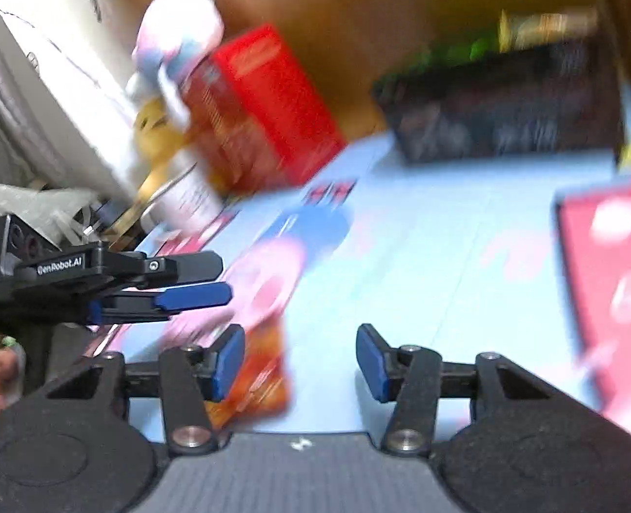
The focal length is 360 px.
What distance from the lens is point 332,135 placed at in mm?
460

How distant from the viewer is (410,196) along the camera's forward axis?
28.3 cm

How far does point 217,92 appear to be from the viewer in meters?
0.395

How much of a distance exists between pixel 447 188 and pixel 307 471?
250mm

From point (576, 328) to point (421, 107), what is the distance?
206 mm

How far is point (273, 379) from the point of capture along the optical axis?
20.5 centimetres

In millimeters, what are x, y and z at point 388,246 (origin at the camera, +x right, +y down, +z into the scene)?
(50, -7, 247)

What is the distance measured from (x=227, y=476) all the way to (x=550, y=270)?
16.9 cm

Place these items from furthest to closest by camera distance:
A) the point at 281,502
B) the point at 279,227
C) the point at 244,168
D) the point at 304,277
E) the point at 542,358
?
the point at 244,168
the point at 279,227
the point at 304,277
the point at 542,358
the point at 281,502

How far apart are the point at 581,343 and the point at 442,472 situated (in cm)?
11.1

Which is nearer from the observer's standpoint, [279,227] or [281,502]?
[281,502]

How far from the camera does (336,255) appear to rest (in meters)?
0.275

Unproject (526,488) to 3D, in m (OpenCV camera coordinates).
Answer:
(0.032, 0.035, 0.040)

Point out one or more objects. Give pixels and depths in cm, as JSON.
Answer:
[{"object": "plush toy", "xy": [181, 30], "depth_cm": 38.1}, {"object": "red box", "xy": [259, 113], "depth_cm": 39.4}]

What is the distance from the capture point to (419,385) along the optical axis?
7.7 cm

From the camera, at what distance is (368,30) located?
0.362 m

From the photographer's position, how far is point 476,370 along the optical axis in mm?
86

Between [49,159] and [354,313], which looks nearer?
[354,313]
